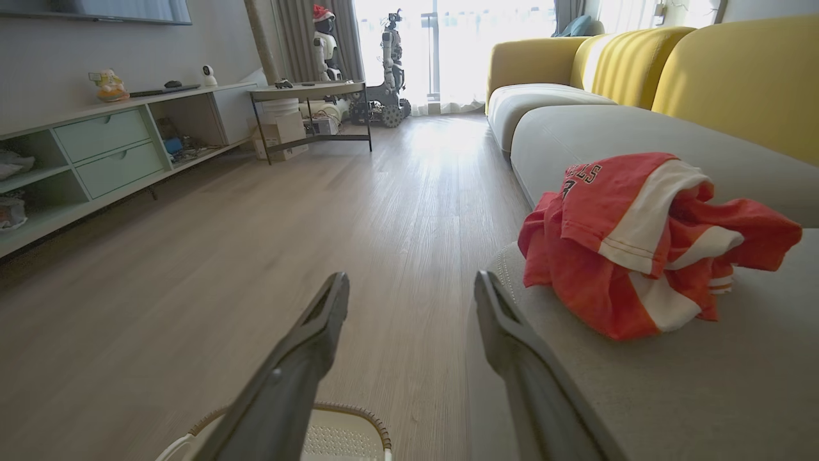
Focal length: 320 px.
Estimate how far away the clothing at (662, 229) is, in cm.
25.4
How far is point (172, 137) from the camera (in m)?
2.02
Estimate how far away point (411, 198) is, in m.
1.58
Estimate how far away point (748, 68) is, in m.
0.94
